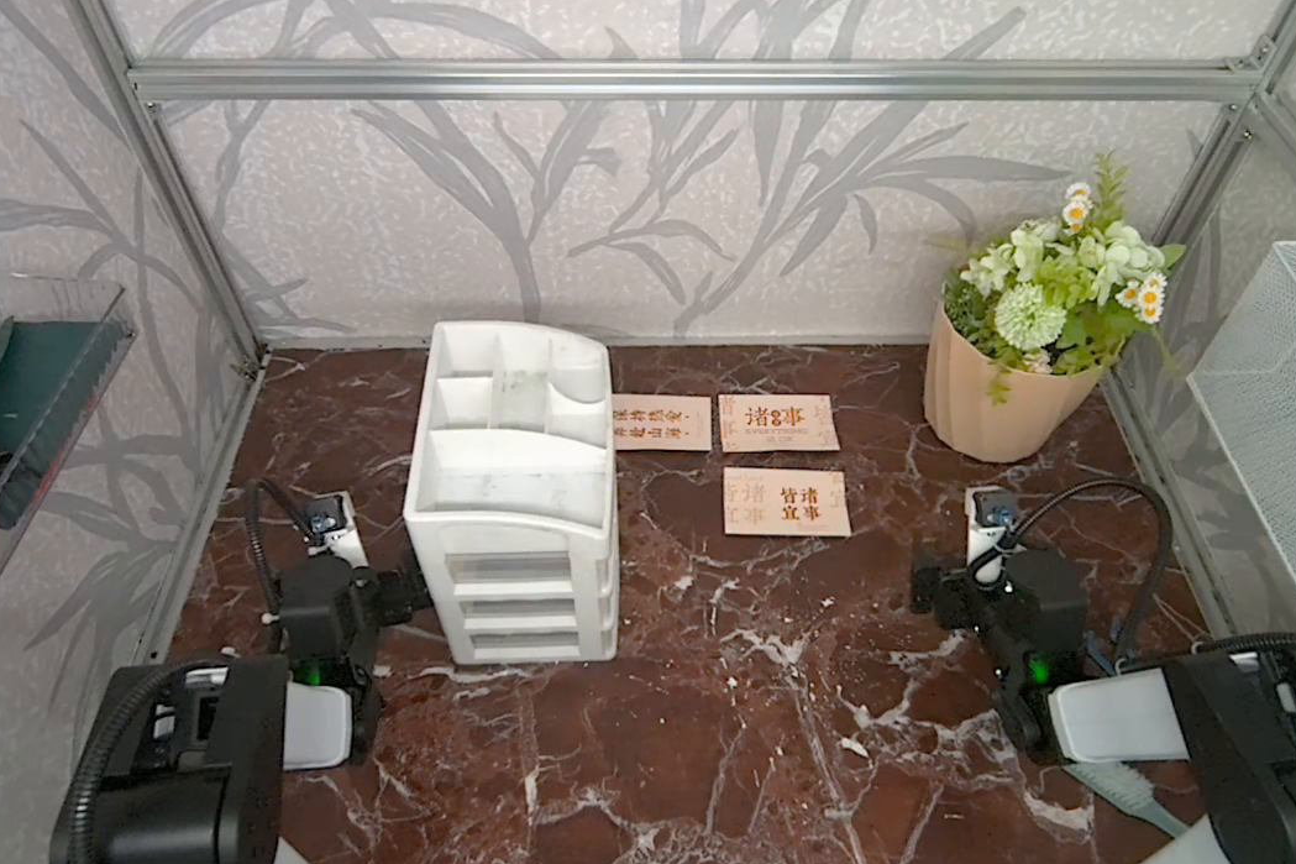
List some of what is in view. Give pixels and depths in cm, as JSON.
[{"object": "beige flower pot", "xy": [964, 415], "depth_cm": 103.9}, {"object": "white green artificial flowers", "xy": [1064, 293], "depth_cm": 84.2}, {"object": "green cloth", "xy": [25, 394], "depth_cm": 75.2}]
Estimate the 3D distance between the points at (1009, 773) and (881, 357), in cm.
54.6
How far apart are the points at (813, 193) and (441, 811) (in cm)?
79.4
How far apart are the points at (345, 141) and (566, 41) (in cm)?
28.4
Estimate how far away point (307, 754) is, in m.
0.63
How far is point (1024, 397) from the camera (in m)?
0.97
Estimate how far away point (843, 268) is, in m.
1.19
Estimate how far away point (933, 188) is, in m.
1.10
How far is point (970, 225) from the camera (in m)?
1.14
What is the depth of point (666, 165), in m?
1.07
